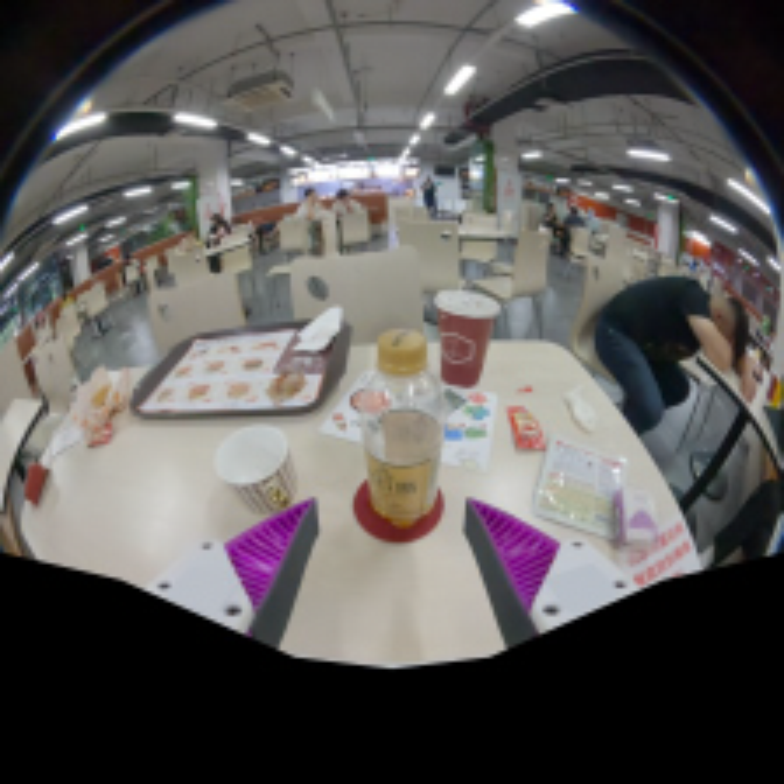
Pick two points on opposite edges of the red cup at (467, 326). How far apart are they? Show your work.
Real size ≈ 13.6 cm
Opposite edges: (467, 292), (467, 386)
Size in pixels = 386 - 292 = 94 px
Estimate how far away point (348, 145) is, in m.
5.513
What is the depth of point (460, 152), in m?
5.553
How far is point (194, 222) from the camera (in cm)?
496.7
